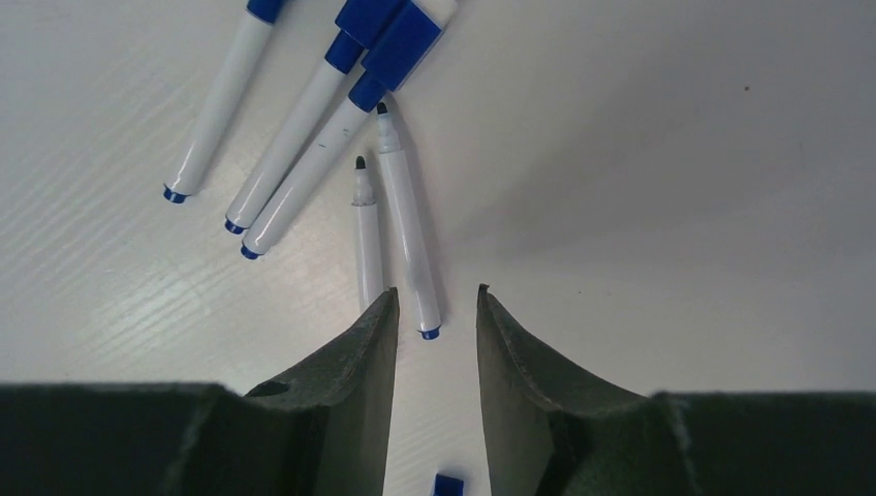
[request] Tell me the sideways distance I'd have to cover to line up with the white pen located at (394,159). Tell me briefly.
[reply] Taken left-right from the claw, the white pen located at (394,159) is located 0.015 m left.
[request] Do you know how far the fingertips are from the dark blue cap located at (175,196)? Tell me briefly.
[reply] The distance separating the dark blue cap located at (175,196) from the fingertips is 0.102 m.
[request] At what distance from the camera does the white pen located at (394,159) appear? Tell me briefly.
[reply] The depth of the white pen located at (394,159) is 0.151 m.
